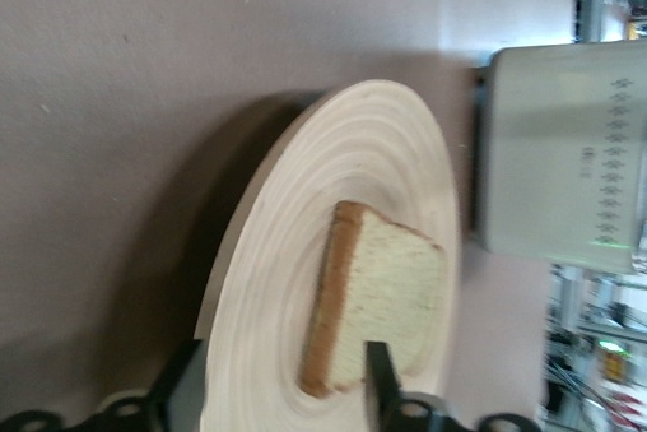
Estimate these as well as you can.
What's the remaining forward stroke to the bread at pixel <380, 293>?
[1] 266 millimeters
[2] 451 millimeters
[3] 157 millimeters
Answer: 3
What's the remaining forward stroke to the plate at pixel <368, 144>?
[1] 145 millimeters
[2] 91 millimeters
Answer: 1
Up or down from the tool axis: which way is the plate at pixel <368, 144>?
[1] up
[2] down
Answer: 1
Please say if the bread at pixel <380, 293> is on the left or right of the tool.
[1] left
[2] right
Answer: 2
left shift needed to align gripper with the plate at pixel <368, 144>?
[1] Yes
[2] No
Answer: 2
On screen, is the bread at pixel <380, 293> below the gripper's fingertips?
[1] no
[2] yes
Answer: 1
